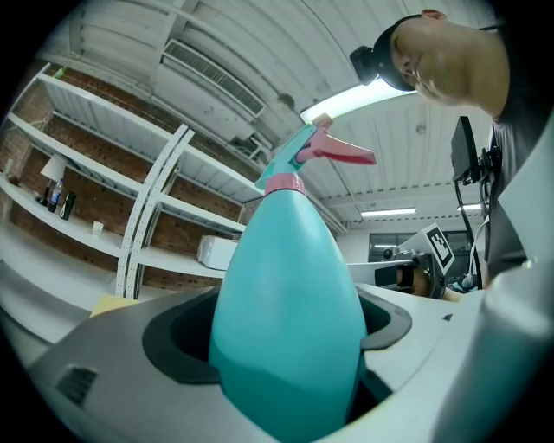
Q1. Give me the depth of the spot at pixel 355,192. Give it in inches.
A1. about 105.4 inches

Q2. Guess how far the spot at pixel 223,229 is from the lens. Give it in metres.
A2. about 1.550 metres

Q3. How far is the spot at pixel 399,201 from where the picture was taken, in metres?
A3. about 2.306 metres

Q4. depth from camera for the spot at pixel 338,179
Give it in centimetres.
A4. about 241.9 centimetres

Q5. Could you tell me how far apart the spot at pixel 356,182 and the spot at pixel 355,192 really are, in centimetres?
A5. about 38.9 centimetres

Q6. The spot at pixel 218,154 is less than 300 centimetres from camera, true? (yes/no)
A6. yes

